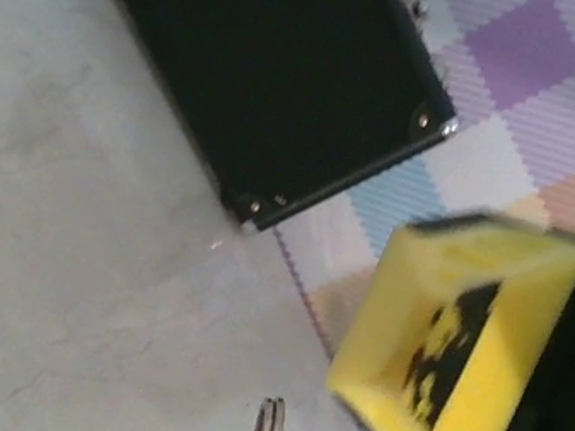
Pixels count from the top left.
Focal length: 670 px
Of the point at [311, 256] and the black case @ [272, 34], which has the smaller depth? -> The black case @ [272, 34] is nearer.
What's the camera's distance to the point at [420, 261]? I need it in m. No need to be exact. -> Estimated at 0.11 metres.
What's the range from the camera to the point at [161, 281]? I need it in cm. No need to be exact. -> Its depth is about 45 centimetres.
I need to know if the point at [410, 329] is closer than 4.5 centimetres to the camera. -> no
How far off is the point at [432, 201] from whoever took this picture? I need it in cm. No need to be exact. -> Its depth is about 72 centimetres.
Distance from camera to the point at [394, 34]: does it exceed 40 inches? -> no
